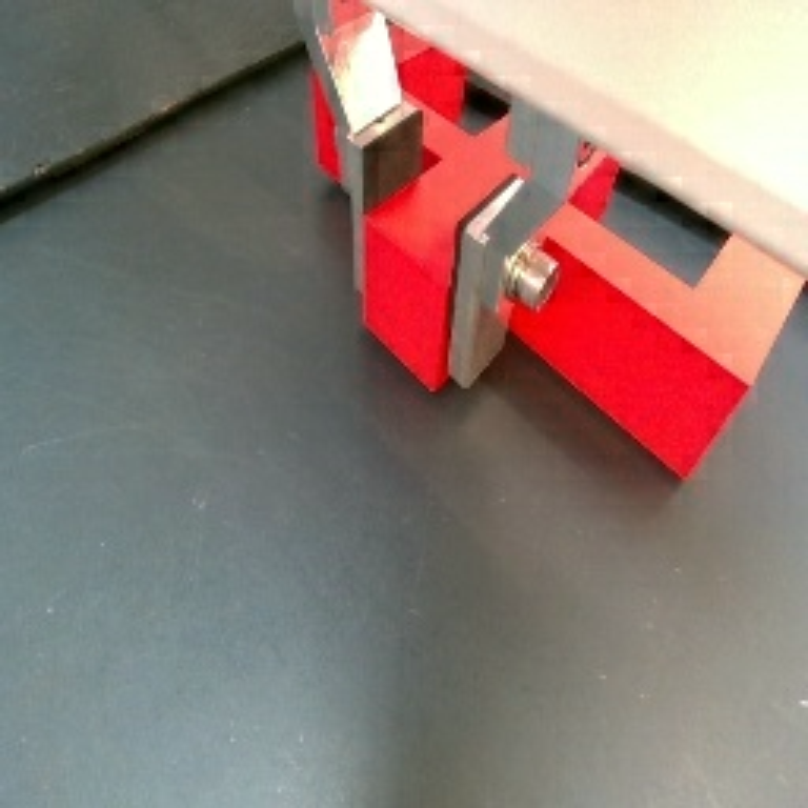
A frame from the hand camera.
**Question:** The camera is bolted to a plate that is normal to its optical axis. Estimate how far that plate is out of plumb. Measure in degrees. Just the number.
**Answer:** 50

